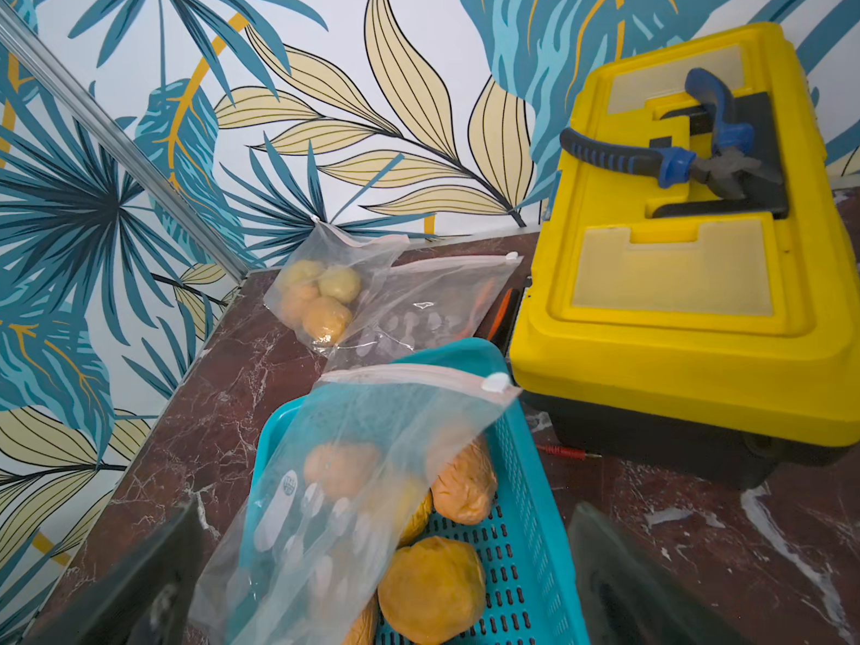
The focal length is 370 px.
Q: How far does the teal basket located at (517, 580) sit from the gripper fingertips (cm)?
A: Around 29.0 cm.
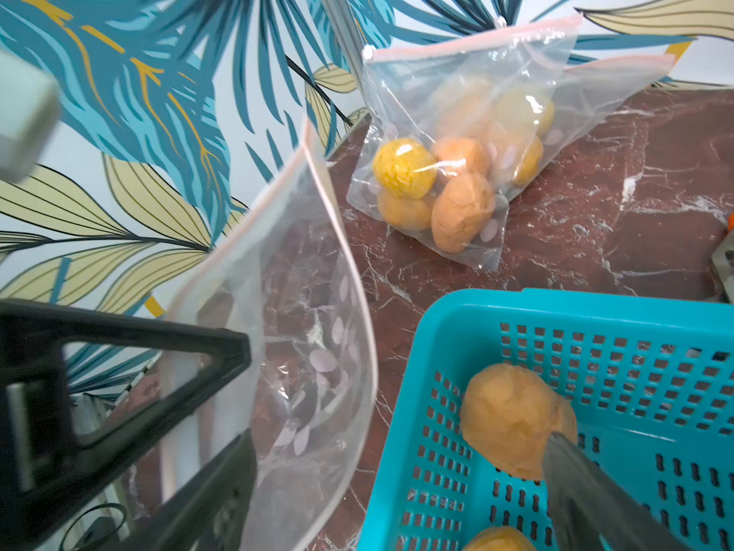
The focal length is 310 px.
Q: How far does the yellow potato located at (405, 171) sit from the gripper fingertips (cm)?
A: Around 26.3 cm.
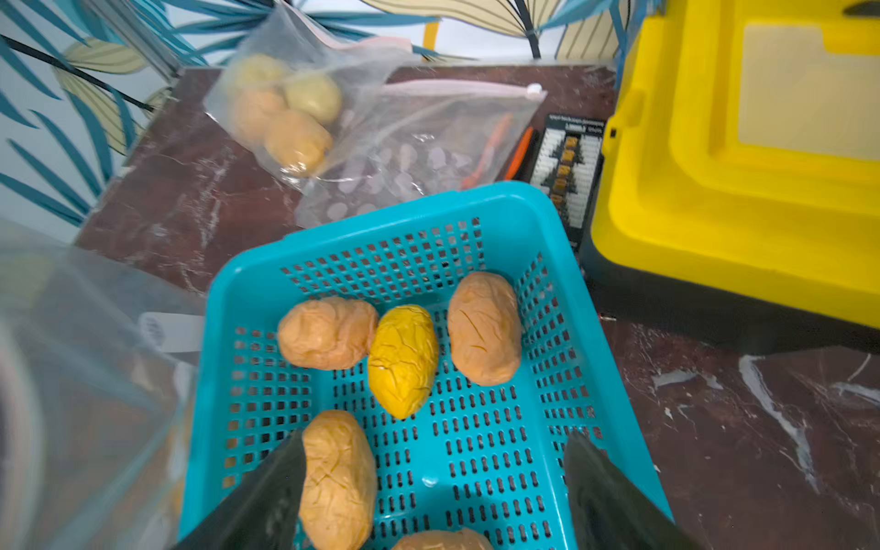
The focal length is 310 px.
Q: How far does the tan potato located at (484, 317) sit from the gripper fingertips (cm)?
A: Around 15.2 cm.
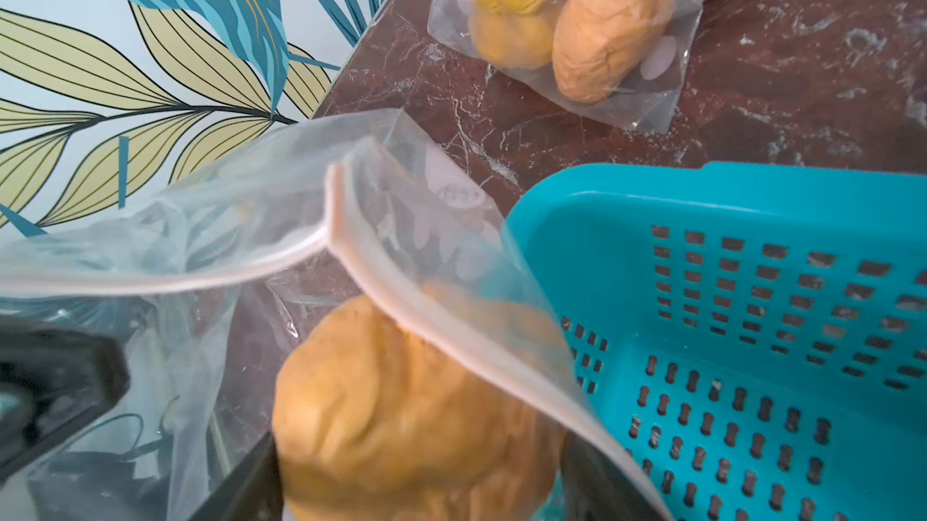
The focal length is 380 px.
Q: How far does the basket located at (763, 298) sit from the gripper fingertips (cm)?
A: Around 13.8 cm.
